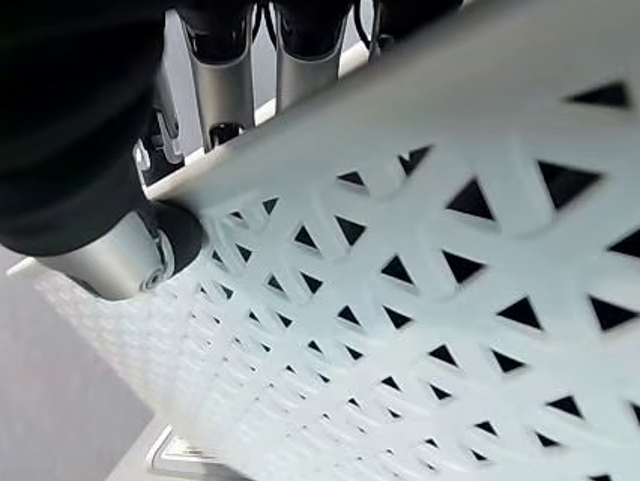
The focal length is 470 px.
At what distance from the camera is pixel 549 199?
0.064 metres

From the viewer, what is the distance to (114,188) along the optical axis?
0.074 meters

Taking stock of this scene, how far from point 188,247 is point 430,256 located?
5.2cm

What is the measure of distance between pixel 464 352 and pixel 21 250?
9.0cm

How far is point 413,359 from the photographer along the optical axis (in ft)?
0.364

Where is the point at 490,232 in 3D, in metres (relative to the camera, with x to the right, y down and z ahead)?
(0.028, -0.001, 0.083)

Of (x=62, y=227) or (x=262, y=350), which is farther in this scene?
(x=262, y=350)

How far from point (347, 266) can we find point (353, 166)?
23 millimetres

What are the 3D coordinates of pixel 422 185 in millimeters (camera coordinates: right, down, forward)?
(17, -9, 81)

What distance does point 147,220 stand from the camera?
0.092 m

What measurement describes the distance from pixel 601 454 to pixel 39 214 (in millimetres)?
127

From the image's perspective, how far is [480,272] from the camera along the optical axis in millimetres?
91

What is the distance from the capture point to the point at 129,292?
0.314 ft

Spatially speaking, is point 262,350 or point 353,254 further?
point 262,350

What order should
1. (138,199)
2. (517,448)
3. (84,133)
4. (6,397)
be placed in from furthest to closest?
(6,397), (517,448), (138,199), (84,133)

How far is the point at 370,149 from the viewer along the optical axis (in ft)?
0.263

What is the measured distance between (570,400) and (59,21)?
0.120 m

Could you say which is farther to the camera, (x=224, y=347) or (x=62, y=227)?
(x=224, y=347)

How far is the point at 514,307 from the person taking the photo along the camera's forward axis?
0.097 meters

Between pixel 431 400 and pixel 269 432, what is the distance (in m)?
0.083

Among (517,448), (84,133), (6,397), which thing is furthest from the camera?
(6,397)

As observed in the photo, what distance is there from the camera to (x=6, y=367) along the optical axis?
684mm

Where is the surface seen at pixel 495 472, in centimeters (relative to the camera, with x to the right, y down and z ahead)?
(4.5, 6.1, 13.0)
